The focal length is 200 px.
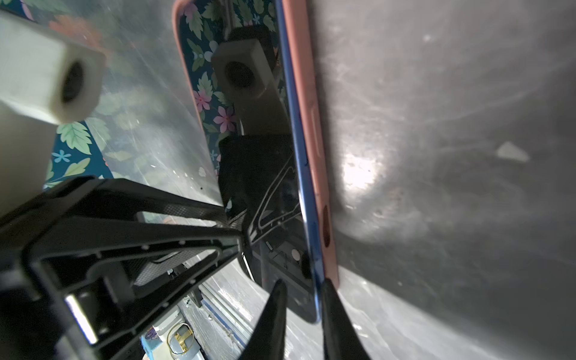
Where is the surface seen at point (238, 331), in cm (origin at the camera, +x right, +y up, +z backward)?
(-8.8, -20.9, -28.5)

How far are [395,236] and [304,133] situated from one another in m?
0.05

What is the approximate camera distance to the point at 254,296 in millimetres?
199

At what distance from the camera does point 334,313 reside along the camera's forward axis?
0.228ft

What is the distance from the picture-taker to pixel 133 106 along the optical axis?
208 mm

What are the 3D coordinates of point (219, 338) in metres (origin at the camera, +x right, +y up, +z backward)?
(-0.154, -0.291, -0.379)

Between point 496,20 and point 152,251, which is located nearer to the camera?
point 496,20

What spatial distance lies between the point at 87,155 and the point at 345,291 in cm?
69.4

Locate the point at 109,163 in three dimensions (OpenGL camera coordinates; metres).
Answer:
(-0.440, 0.023, -0.460)

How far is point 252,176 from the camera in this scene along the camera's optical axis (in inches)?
4.14

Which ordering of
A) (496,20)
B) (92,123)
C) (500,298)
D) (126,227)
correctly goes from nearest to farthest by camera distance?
(496,20) < (500,298) < (126,227) < (92,123)

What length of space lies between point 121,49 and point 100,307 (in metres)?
0.19

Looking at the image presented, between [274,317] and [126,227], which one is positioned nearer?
[274,317]

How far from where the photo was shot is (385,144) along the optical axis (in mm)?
68

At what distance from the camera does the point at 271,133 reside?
0.09m

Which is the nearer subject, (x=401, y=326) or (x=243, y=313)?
(x=401, y=326)

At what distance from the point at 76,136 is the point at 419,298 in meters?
0.73

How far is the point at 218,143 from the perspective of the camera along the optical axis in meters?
0.11

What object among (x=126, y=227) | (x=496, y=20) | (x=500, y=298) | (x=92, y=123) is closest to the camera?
(x=496, y=20)

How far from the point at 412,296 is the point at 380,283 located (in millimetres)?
13

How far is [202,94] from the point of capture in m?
0.10

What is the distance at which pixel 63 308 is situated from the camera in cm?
8.1

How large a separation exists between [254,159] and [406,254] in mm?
78
